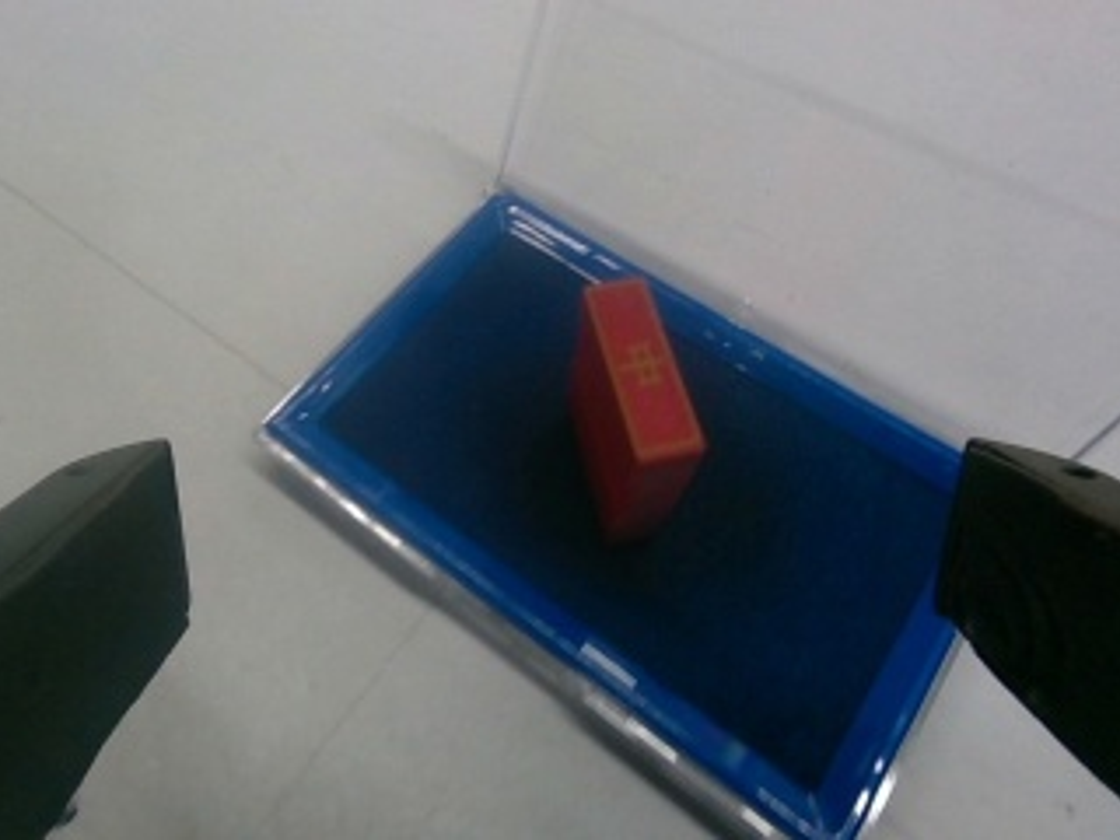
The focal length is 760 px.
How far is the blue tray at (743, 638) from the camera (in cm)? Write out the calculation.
Physical span ~ 13.3 cm
Edges: (408, 282), (922, 703)
Span in pixels = sqrt((922 - 408)**2 + (703 - 282)**2) = 664 px
Depth = focal length * physical span / span in pixels = 760 * 13.3 / 664 = 15.2 cm
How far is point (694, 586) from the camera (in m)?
0.14
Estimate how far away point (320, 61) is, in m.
0.24
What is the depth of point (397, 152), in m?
0.22
